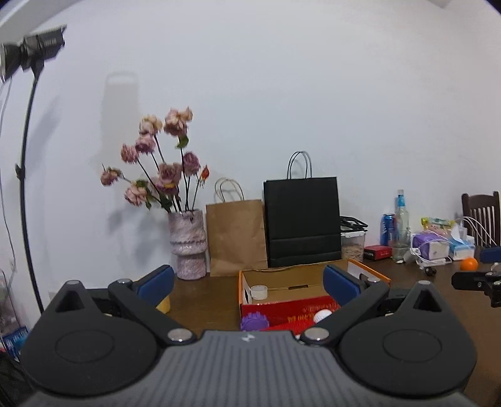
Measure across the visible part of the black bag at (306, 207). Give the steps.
Physical span ≈ 25.9 cm
Opposite edges: (264, 210), (338, 205)
Span in the image = √((338 - 264)² + (210 - 205)²) = 74 px
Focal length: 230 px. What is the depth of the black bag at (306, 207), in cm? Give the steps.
Distance from the camera = focal length × physical span / span in the image = 230 × 25.9 / 74 = 80.5 cm
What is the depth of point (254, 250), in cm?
80.5
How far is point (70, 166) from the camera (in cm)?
86.4
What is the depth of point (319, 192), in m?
0.774
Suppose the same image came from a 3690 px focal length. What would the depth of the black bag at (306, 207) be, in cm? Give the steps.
Distance from the camera = focal length × physical span / span in the image = 3690 × 25.9 / 74 = 1291.5 cm
